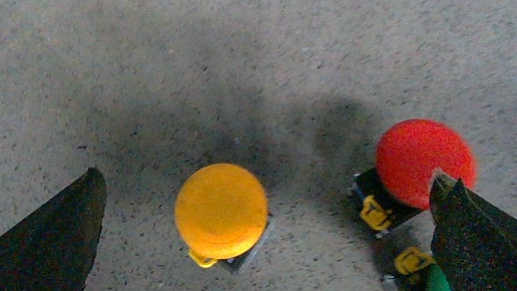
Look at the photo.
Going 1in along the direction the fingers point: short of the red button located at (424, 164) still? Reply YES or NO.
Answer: YES
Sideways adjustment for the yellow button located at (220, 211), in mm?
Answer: From here, 12mm left.
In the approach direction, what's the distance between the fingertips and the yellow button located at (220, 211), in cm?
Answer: 3.3cm or so.
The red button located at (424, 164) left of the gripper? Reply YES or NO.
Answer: NO
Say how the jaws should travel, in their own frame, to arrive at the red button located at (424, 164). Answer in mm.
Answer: Move the gripper 73mm right, 36mm down and 52mm forward.
